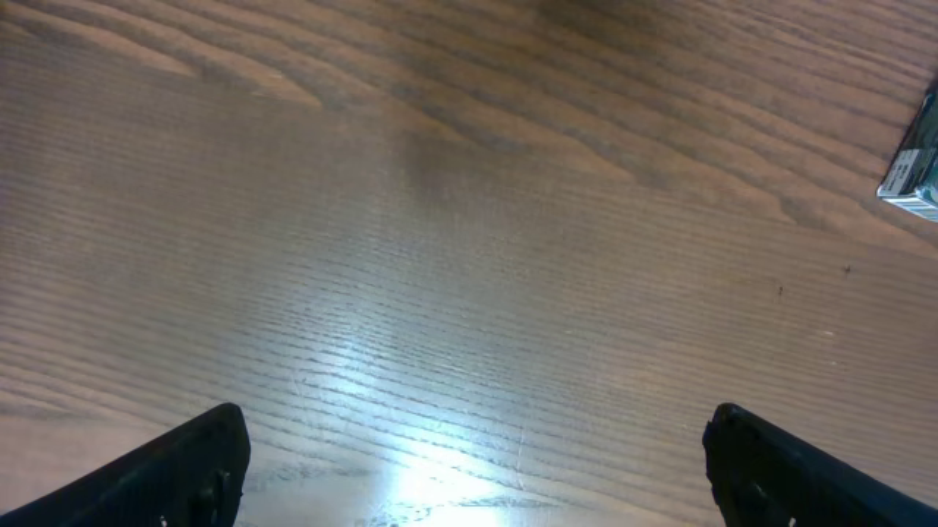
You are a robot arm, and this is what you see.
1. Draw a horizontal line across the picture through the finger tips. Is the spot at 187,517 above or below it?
Below.
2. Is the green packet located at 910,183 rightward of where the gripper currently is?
Yes.
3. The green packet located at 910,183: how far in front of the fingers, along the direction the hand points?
About 16.2 cm.
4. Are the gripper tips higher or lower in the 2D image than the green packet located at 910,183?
Lower.
